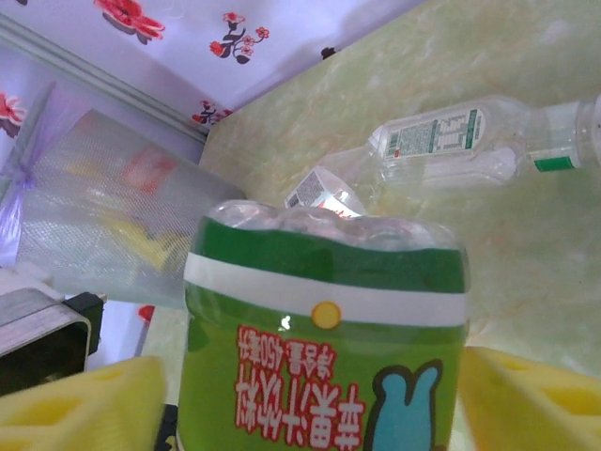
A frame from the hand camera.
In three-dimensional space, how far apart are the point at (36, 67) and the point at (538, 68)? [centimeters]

78.1cm

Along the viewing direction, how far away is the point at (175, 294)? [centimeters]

48.9cm

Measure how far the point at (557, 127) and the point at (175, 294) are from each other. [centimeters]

45.0cm

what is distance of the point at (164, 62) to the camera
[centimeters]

64.0cm

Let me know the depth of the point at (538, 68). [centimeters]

28.3cm

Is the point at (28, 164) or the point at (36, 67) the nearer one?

The point at (28, 164)

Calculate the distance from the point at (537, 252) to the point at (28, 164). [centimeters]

43.3cm

